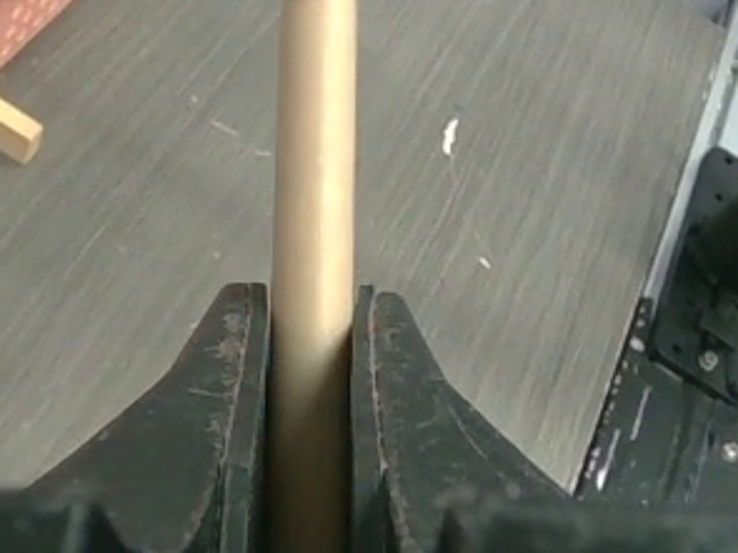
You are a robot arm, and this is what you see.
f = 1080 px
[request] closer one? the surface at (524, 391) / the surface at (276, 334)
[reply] The surface at (276, 334).
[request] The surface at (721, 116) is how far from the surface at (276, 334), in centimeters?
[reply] Best guess: 74.5 cm.
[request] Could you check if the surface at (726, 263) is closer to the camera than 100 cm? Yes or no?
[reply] yes
